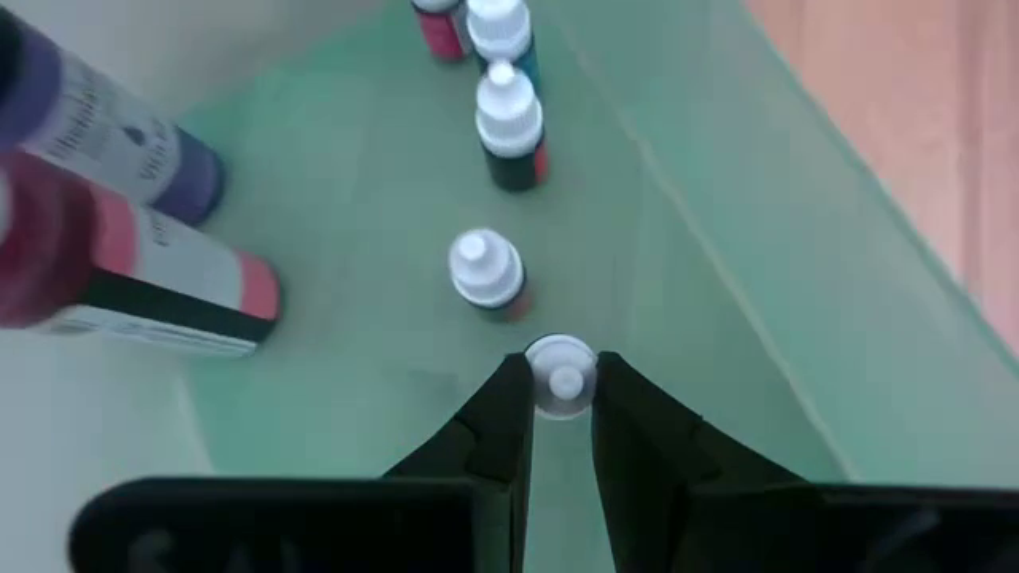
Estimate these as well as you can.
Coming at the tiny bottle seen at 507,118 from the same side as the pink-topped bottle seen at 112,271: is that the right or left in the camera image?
Left.
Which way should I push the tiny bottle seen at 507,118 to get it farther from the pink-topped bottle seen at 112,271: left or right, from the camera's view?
Right.
